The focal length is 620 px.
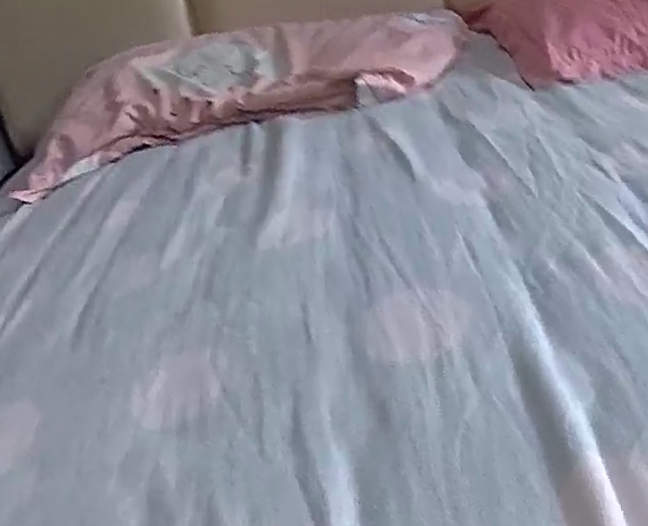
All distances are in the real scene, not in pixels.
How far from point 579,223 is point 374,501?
0.264 meters

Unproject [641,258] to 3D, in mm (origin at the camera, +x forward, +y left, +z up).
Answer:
(366, -202, 10)

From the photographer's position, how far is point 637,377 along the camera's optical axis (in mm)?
280

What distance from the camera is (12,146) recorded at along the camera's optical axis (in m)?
1.252

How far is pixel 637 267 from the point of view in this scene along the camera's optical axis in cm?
35.9

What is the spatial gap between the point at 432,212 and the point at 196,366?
215 millimetres

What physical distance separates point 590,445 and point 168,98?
2.690 feet

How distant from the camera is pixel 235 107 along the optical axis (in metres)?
0.844

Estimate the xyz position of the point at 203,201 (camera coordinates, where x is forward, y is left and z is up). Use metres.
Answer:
(0.628, 0.124, 0.066)

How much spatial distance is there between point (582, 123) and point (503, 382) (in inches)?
15.48

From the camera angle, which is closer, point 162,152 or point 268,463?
point 268,463

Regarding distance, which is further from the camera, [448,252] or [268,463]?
[448,252]

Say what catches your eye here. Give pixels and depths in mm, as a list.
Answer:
- bed (527, 319): 342 mm

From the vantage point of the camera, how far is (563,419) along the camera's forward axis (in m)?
0.269

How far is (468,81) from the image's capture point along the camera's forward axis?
788 mm

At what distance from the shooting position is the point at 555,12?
2.648 feet

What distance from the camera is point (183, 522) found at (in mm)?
281

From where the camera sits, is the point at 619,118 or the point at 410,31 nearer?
the point at 619,118
